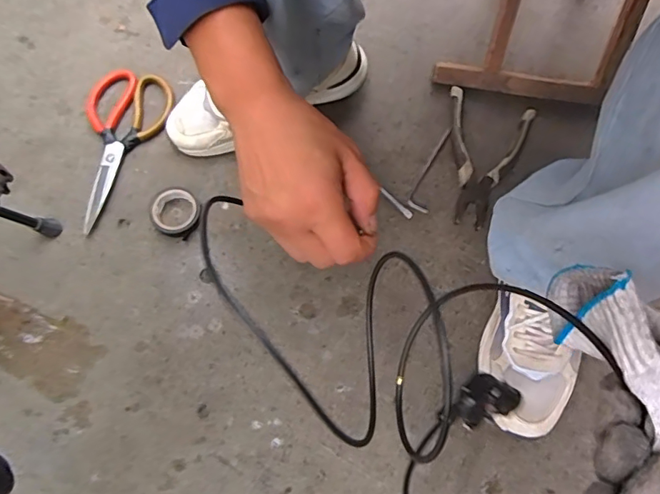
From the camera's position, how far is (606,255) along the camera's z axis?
1.233 feet

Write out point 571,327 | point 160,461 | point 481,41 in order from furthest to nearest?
point 481,41 > point 160,461 > point 571,327

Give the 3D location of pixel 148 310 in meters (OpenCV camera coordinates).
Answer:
(-0.221, 0.078, 0.610)

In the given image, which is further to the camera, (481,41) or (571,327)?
(481,41)

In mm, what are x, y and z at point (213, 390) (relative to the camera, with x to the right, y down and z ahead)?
(-134, 166, 575)

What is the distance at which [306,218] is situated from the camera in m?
0.360

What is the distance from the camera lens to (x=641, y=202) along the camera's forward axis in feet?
1.009

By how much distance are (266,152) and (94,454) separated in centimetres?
41.4

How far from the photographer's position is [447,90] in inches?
27.52

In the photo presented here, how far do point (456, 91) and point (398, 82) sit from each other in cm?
8.3

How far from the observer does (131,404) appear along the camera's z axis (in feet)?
1.879

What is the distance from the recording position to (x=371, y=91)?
0.706 m

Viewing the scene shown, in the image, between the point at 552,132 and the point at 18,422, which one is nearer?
the point at 18,422

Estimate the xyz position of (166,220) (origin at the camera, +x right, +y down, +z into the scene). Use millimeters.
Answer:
(-209, -34, 636)

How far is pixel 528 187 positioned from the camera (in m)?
0.503

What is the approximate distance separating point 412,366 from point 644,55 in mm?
396

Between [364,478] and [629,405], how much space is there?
35.1cm

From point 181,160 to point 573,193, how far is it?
1.573 feet

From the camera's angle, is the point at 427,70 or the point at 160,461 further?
the point at 427,70

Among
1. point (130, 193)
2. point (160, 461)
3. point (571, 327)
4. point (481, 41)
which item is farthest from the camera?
point (481, 41)

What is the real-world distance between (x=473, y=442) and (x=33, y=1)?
0.851 metres

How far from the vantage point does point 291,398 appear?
576 mm

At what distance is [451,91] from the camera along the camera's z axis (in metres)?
0.687
